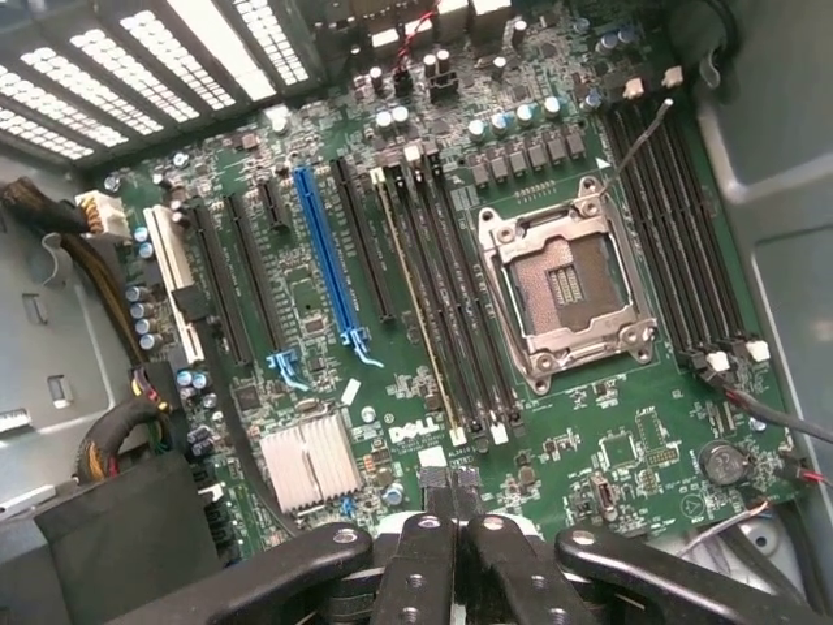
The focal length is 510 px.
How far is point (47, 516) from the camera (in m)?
0.174
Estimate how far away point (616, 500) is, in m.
0.274
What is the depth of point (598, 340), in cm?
26.8
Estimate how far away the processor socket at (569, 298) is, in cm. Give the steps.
Real size ≈ 8.3 cm
Endpoints: (543, 210), (589, 361)
Apparent size = √((589 - 543)² + (361 - 210)²) = 158 px
Distance from the camera = focal length · real size / apparent size = 510 · 8.3 / 158 = 26.8 cm
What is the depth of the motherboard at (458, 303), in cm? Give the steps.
Real size ≈ 30.9 cm
Endpoints: (178, 387), (727, 223)
Apparent size = √((727 - 178)² + (387 - 223)²) = 573 px
Distance from the camera = focal length · real size / apparent size = 510 · 30.9 / 573 = 27.5 cm
